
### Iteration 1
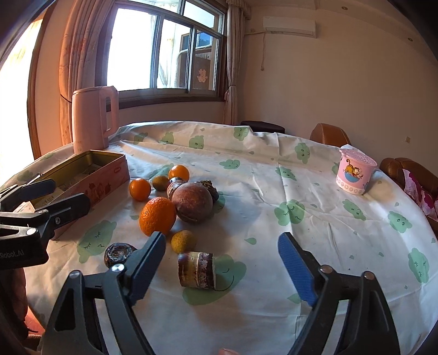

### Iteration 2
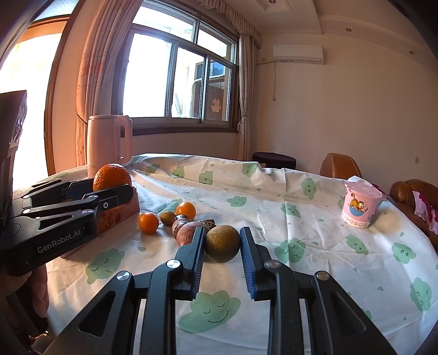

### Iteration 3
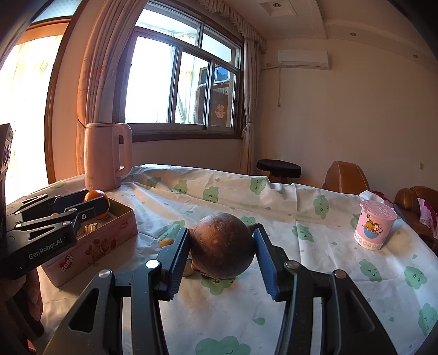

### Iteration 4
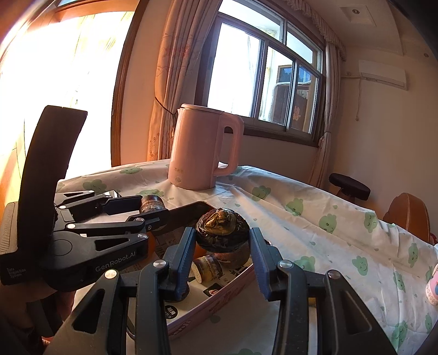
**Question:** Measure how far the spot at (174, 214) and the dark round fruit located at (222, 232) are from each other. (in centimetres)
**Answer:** 16.2

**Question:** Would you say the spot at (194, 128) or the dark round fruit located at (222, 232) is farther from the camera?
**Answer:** spot at (194, 128)

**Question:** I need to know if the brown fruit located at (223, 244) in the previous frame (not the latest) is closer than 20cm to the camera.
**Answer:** Yes

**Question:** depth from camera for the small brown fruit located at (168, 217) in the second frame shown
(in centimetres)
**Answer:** 26.7

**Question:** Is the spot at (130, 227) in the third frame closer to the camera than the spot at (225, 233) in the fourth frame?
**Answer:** No

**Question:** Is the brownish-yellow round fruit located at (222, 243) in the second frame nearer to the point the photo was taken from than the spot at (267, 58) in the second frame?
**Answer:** Yes

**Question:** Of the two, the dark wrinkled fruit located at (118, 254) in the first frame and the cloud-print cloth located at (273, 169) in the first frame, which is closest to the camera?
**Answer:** dark wrinkled fruit

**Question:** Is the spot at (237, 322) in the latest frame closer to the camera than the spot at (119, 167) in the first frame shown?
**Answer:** Yes

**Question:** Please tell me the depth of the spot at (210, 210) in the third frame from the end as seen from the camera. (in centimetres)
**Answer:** 33.1

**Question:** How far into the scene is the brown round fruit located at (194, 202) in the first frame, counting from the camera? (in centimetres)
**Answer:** 18.1

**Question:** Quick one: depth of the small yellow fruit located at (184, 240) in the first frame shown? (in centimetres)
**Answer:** 15.1

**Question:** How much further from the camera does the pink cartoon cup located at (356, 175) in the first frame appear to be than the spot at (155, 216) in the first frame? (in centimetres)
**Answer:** 12.4

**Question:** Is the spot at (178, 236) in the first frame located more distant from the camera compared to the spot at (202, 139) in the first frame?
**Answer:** No

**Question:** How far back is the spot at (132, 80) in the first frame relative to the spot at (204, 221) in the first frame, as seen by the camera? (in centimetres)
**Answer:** 89.2

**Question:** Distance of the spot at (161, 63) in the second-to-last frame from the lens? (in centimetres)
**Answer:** 119.5

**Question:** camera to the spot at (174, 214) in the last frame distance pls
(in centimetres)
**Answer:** 25.6

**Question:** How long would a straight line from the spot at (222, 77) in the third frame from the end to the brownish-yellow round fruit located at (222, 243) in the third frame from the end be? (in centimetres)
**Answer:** 252.8

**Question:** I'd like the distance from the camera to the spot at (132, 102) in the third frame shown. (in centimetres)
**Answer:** 112.2

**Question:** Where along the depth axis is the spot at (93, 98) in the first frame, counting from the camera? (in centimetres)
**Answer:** 34.1

